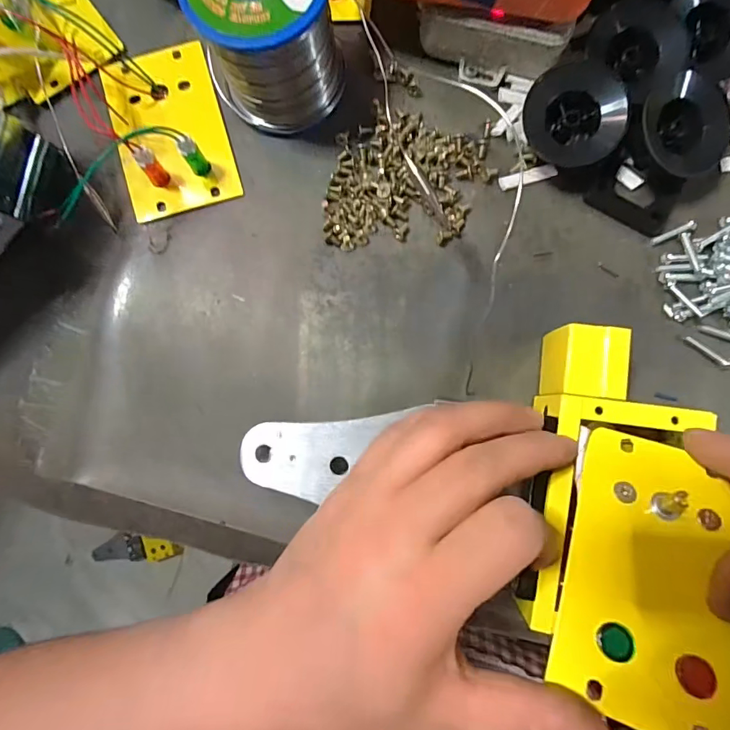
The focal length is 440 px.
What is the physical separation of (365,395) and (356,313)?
0.043 m

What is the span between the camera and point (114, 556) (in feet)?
3.247

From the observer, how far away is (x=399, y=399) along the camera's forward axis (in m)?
0.224

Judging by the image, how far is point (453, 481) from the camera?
0.493 ft

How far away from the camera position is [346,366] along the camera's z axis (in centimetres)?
22.8

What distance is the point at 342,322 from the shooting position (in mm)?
231

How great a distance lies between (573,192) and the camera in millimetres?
235

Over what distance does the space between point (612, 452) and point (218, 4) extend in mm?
245

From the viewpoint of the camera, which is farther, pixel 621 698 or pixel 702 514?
pixel 702 514

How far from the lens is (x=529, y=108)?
8.52 inches

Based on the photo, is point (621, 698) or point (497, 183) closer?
point (621, 698)

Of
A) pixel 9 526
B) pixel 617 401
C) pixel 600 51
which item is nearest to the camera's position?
pixel 617 401

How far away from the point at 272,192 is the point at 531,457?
0.189m

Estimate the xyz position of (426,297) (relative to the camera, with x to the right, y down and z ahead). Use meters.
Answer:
(0.032, -0.035, 0.232)

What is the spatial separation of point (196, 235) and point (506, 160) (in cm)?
17.2

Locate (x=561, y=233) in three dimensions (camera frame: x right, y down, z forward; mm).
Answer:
(104, -70, 234)

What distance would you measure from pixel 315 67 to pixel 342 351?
14.4 cm

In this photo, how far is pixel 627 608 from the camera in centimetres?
14.9

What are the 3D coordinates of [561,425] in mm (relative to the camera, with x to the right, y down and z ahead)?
(82, 25, 184)

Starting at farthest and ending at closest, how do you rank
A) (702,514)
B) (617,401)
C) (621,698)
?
(617,401)
(702,514)
(621,698)

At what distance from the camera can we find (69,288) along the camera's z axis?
0.773ft

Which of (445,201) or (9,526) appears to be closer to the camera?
(445,201)

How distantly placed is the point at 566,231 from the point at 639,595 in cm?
17.2
